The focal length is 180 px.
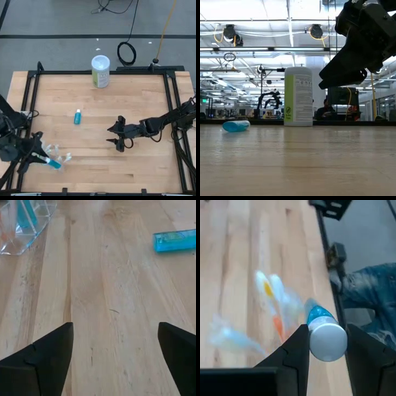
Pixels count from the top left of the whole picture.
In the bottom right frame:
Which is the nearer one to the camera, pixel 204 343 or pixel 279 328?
pixel 204 343

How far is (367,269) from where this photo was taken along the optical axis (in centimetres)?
88.7

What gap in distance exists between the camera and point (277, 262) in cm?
39.4

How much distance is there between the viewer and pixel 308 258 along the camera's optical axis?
426mm

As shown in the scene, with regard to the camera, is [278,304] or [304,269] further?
[304,269]

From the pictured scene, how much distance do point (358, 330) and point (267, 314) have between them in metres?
0.26

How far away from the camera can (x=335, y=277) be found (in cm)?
40.4

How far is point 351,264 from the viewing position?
64.88 inches

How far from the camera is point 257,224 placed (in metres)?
0.43

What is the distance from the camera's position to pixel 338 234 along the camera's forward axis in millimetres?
1778

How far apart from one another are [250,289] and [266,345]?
11.2cm

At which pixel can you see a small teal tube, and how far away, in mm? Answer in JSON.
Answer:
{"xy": [322, 327], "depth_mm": 94}

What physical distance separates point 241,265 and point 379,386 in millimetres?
351

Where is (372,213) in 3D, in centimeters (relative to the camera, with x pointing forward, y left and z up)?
(216.4, -94.7, 107.1)

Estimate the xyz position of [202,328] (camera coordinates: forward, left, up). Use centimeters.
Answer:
(29.4, 15.4, -5.0)

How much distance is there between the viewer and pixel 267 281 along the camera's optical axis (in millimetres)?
366

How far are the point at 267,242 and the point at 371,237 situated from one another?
6.069 ft

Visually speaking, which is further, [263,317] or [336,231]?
[336,231]
